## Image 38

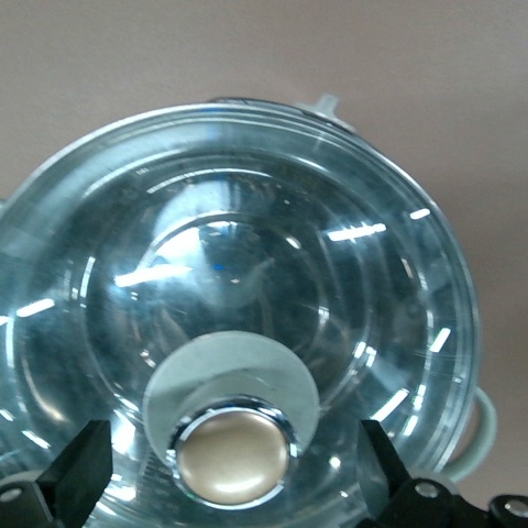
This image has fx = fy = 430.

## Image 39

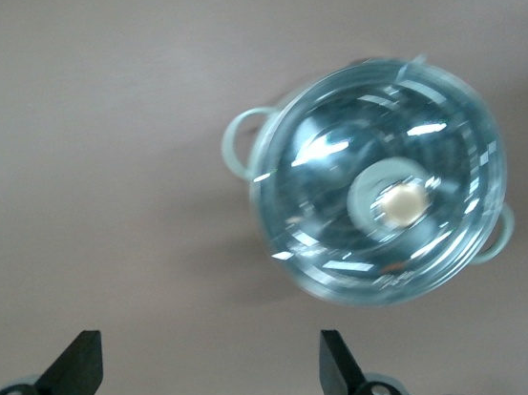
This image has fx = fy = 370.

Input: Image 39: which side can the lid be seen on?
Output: right
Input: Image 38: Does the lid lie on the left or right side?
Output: left
